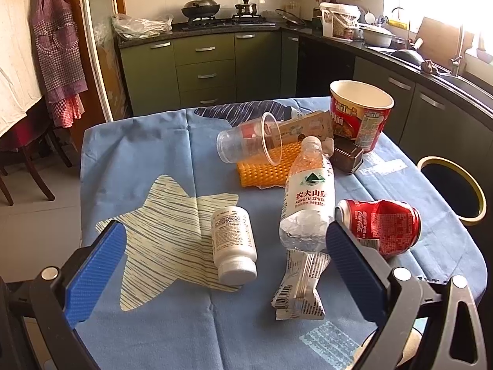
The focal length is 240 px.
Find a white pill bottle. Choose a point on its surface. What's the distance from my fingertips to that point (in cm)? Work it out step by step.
Where the fingertips would meet: at (224, 219), depth ≈ 13.1 cm
White pill bottle: at (235, 254), depth ≈ 22.6 cm
Ahead = object depth − fingertip depth = 22.6 − 13.1 = 9.5 cm
Right of the fingertips ≈ 1.0 cm
Down from the fingertips ≈ 6.3 cm
Total distance = √(ahead² + right² + down²) = √(9.5² + 1.0² + 6.3²) = 11.4 cm
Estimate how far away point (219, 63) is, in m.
1.77
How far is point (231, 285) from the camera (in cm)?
22.9
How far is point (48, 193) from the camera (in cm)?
130.0
